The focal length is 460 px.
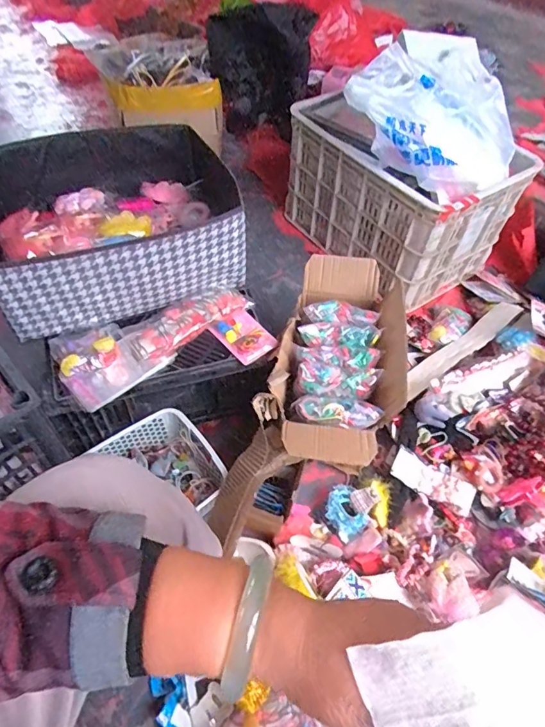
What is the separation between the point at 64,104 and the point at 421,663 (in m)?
1.983

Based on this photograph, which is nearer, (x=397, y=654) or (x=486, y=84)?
(x=397, y=654)

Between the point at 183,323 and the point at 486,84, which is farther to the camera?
the point at 486,84

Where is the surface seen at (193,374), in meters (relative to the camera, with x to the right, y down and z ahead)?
(-0.135, 0.019, 0.792)

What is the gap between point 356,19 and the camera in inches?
53.13

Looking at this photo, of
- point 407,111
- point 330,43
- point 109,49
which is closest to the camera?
point 407,111

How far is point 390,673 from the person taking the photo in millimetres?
223

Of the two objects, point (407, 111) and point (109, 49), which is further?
point (109, 49)

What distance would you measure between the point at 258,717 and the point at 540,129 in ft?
5.233

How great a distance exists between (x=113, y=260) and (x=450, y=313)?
76.3cm

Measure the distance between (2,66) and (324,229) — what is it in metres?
1.686

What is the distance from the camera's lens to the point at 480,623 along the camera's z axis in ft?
0.710

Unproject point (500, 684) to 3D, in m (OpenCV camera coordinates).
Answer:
(0.104, 0.147, 0.211)

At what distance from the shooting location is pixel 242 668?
248 millimetres

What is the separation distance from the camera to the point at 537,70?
64.31 inches

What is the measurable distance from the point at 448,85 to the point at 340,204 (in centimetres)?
32.3

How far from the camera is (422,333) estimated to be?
3.530 feet

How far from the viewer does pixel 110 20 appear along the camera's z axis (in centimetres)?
213.6

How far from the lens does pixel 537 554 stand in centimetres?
73.8

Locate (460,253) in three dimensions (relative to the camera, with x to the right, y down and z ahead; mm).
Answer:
(445, -260, 1093)

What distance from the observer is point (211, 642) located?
0.825 feet

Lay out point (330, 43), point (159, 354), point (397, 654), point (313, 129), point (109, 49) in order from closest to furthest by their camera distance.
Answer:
point (397, 654), point (159, 354), point (313, 129), point (109, 49), point (330, 43)

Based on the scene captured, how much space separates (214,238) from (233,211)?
0.053 meters
